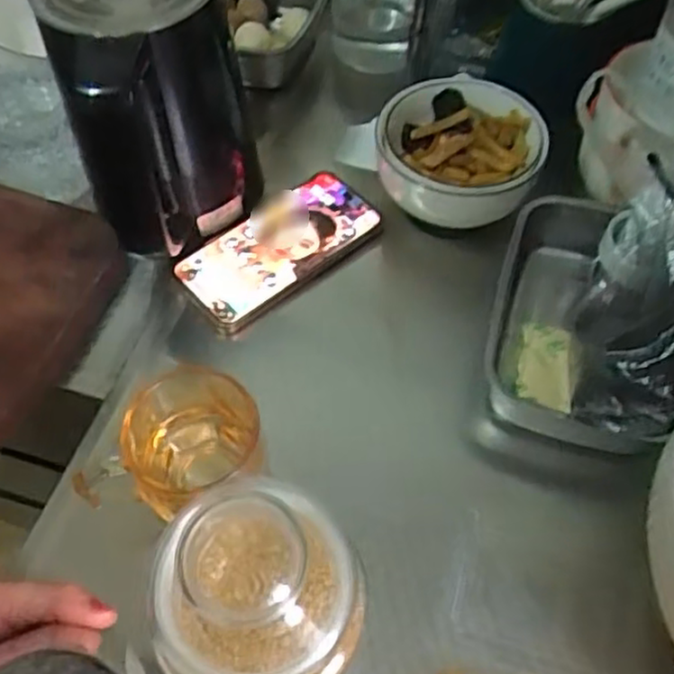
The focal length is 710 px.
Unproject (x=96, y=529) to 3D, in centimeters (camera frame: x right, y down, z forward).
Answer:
(-15.3, 12.2, 45.2)

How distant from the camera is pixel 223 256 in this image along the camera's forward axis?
1.782ft

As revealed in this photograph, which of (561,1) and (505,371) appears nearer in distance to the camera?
(505,371)

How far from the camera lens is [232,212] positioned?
1.823 feet

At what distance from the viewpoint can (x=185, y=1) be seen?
431 mm

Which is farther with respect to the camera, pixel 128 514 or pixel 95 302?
pixel 95 302

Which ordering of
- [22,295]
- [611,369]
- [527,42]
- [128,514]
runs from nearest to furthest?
[611,369]
[128,514]
[22,295]
[527,42]

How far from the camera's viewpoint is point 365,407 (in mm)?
1085

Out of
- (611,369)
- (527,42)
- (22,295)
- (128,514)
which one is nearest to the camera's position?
(611,369)

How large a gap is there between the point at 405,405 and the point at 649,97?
66.6cm

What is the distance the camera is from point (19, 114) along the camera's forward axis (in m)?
0.578

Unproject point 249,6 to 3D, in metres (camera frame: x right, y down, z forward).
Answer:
(-0.087, -0.327, 0.703)

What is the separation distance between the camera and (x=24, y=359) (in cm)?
48.0

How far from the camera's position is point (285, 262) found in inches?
21.20

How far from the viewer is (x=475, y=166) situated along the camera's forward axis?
0.529 metres

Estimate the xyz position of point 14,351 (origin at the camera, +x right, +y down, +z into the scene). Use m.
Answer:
(-0.218, 0.010, 0.481)

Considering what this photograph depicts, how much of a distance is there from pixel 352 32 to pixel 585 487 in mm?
472

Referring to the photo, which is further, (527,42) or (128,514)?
(527,42)

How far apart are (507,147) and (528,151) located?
0.055 ft

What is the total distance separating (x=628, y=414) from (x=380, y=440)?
0.711m

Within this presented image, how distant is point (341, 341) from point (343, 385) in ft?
0.237

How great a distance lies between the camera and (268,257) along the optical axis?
0.540 m

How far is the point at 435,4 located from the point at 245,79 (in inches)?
7.34
